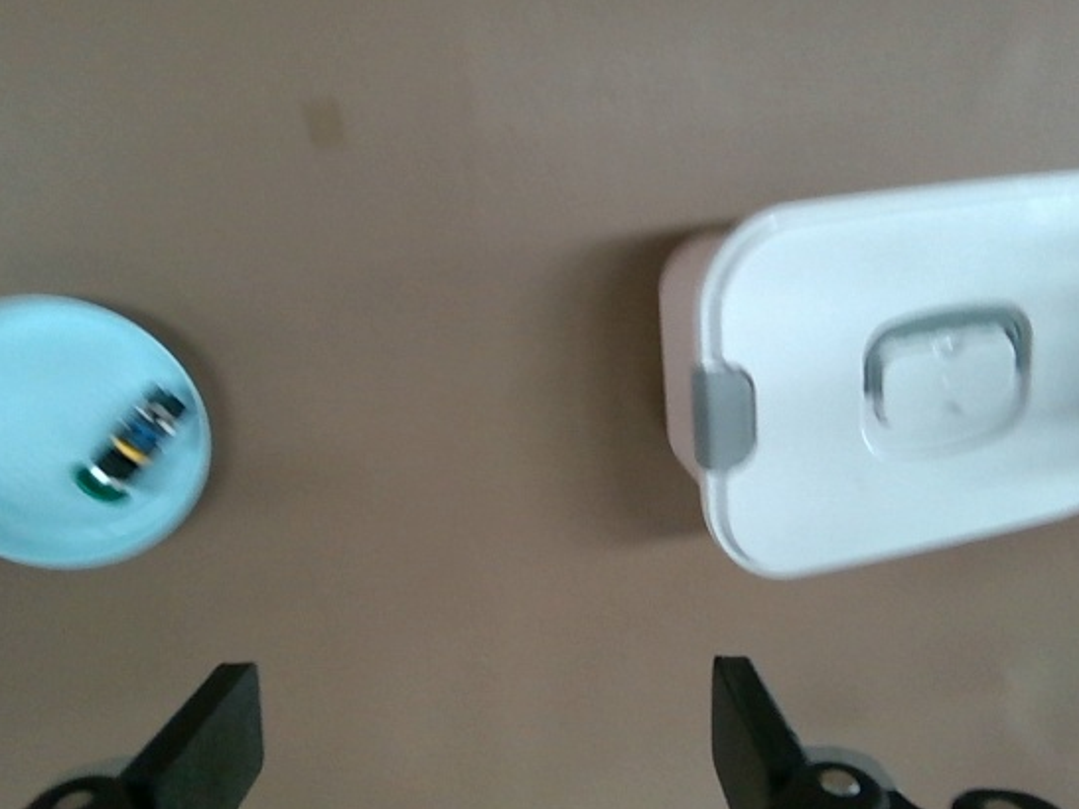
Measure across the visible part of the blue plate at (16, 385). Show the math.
Real span ~ 18.6 cm
Edge pixels: (56, 298), (56, 567)
Span in pixels = 567 - 298 = 269 px
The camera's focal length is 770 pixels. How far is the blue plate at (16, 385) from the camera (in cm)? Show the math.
Depth = focal length * real span / span in pixels = 770 * 18.6 / 269 = 53.2 cm
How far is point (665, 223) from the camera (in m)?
0.586
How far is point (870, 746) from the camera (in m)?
0.762
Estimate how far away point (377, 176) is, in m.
0.531
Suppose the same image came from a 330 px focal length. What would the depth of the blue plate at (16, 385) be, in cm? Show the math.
Depth = focal length * real span / span in pixels = 330 * 18.6 / 269 = 22.8 cm
